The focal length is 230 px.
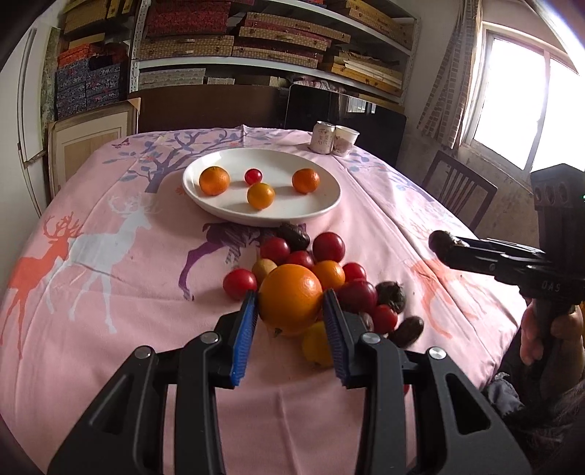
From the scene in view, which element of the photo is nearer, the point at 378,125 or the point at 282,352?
the point at 282,352

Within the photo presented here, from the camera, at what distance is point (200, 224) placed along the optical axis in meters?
0.280

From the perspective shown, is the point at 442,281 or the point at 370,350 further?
the point at 442,281

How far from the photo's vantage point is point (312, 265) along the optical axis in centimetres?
23.5

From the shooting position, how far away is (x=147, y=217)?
26.9cm

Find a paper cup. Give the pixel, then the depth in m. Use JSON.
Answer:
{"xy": [344, 141], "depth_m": 0.597}

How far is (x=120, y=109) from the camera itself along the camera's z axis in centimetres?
79.8

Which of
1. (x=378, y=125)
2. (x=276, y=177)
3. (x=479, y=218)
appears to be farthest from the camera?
(x=378, y=125)

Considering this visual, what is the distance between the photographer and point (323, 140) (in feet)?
1.950

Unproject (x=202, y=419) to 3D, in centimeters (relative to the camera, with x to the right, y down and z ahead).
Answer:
(-2.2, 4.6, 4.1)

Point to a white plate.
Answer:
(314, 208)

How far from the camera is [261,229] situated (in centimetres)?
29.7

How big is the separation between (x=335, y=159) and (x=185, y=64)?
3.445 feet

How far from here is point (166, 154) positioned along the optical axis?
1.474ft

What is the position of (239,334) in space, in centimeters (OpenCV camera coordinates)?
(-2.0, 3.7, 8.2)

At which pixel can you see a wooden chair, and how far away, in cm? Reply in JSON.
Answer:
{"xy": [461, 190], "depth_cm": 79.4}

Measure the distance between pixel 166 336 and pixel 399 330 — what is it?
7.97 inches

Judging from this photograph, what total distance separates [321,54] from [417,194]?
1.290 m

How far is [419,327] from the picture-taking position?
0.541ft

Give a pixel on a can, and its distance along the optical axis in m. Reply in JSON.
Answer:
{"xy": [322, 137], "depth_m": 0.588}

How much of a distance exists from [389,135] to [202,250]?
1.666 m
